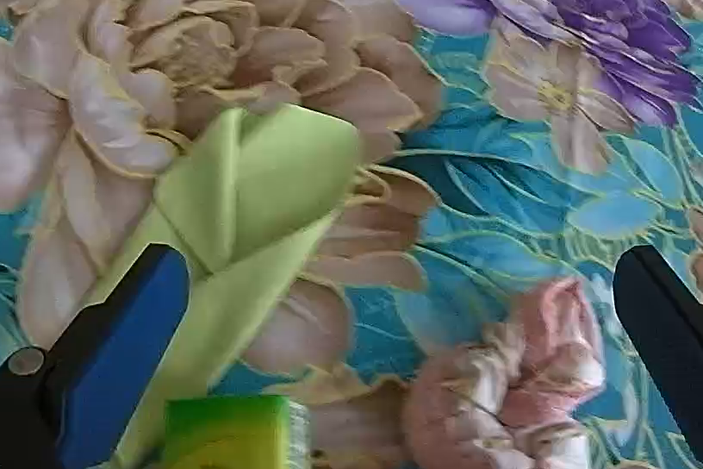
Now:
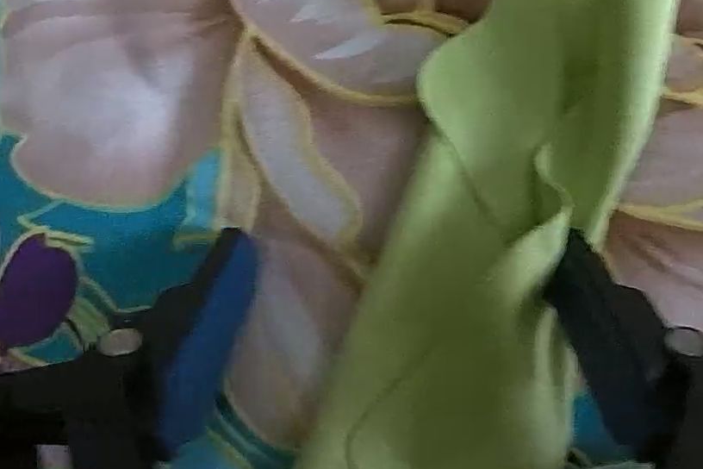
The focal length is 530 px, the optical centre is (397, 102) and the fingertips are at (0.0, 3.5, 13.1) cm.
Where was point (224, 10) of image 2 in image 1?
[66, 114]
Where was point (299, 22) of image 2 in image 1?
[99, 125]
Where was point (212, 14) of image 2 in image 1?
[61, 116]
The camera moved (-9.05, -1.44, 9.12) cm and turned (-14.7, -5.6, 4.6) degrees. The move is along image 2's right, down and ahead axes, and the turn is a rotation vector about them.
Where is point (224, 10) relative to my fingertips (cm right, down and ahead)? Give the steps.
Match in image 1: (66, 114)
Lens distortion: too large to triangulate
Estimated depth: about 13.9 cm
Right of the camera: about -4.8 cm
Down from the camera: about -2.5 cm
From the fingertips = (right, down, depth) - fingertips = (-4.8, -2.5, 13.9) - (0.0, 3.5, 13.1) = (-4.8, -6.0, 0.8) cm
If I closed now, would that point be between the fingertips? no
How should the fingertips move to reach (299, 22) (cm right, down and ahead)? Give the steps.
Match in image 1: (99, 125)
Lens distortion: too large to triangulate
Estimated depth: about 13.7 cm
Right of the camera = (x - centre x) * depth / focal length = (299 - 397) * 13.7 / 530 = -2.5 cm
Down from the camera = (y - centre y) * depth / focal length = (22 - 102) * 13.7 / 530 = -2.1 cm
From the fingertips = (right, down, depth) - fingertips = (-2.5, -2.1, 13.7) - (0.0, 3.5, 13.1) = (-2.5, -5.6, 0.6) cm
If I closed now, would that point be between the fingertips? no
